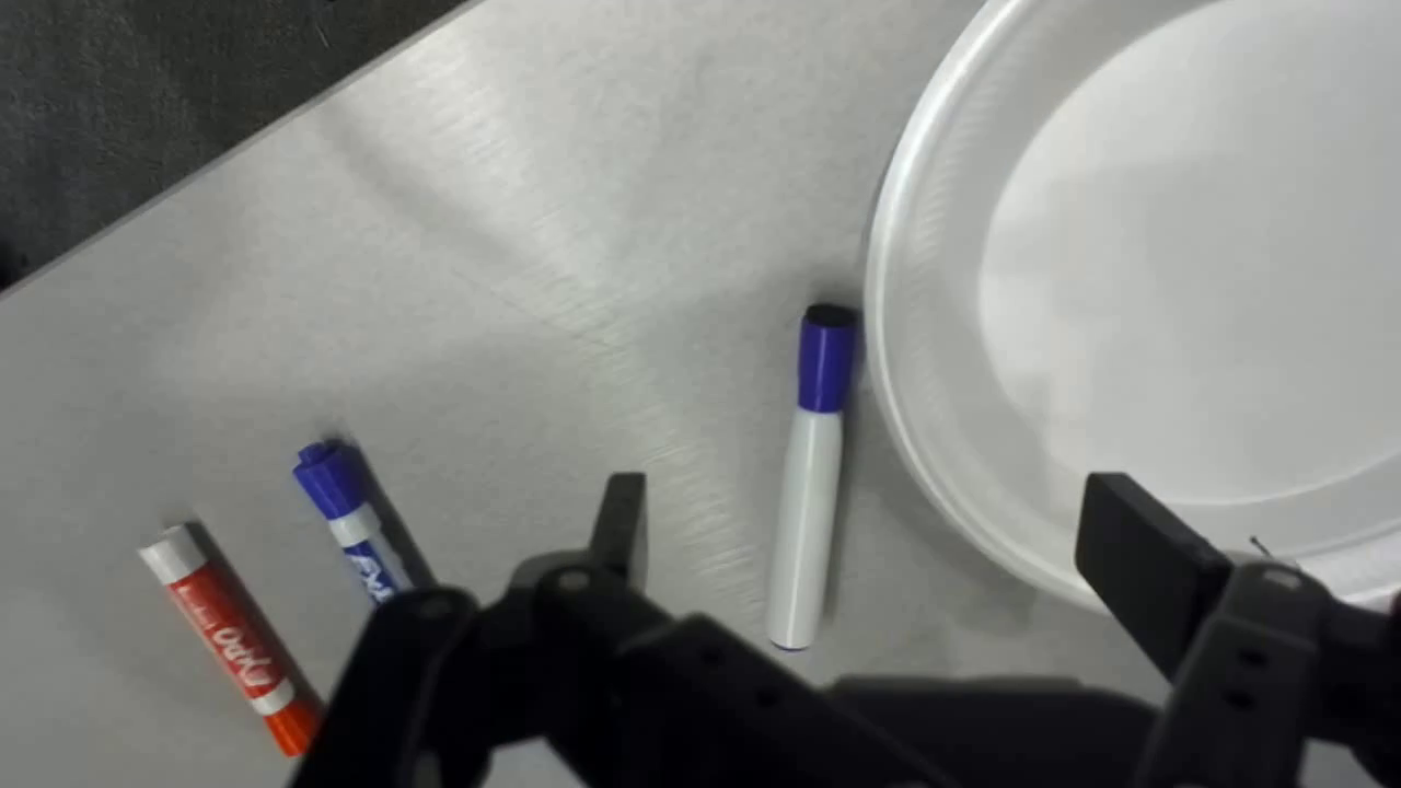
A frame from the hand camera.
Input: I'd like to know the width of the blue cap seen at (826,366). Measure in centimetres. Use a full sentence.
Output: The blue cap seen at (826,366) measures 1.7 cm across.
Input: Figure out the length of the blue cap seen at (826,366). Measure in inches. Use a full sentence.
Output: From one end to the other, the blue cap seen at (826,366) is roughly 1.3 in.
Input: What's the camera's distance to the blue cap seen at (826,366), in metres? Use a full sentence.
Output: Relative to the camera, the blue cap seen at (826,366) sits at a depth of 0.253 m.
